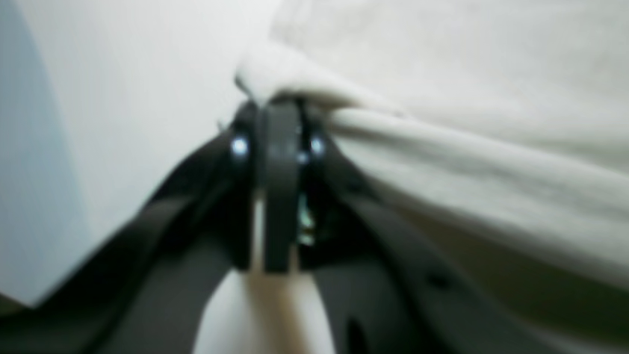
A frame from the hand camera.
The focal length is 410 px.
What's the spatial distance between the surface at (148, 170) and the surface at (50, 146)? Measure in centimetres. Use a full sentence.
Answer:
The Euclidean distance from the surface at (148, 170) to the surface at (50, 146) measures 7.4 cm.
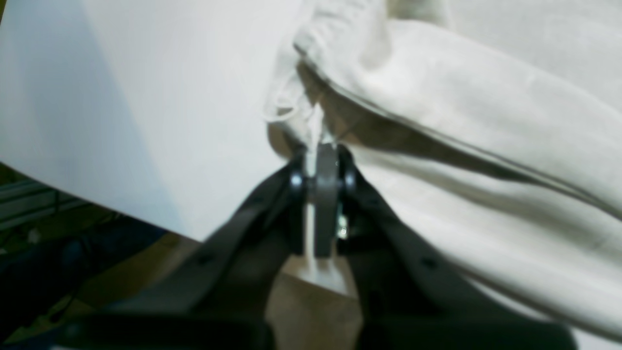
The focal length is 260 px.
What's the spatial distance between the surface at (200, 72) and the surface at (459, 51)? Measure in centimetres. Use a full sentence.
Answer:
The Euclidean distance from the surface at (200, 72) to the surface at (459, 51) measures 11.7 cm.
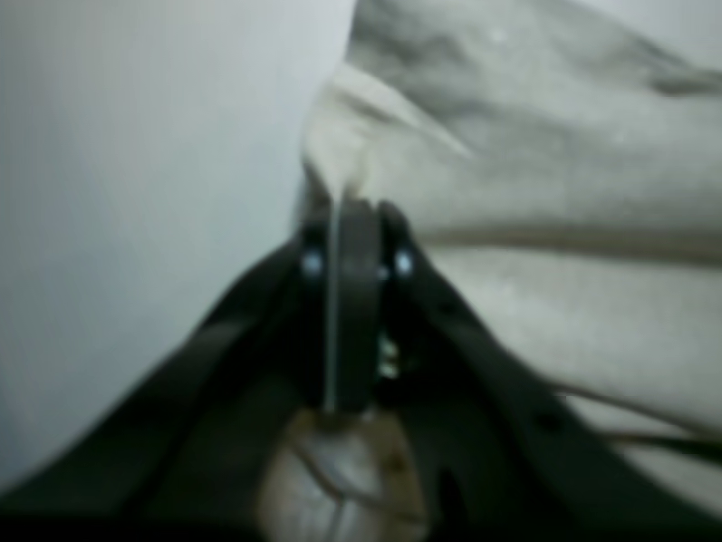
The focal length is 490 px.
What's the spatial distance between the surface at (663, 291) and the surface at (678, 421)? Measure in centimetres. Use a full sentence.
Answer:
The Euclidean distance from the surface at (663, 291) to the surface at (678, 421) measures 3.5 cm.
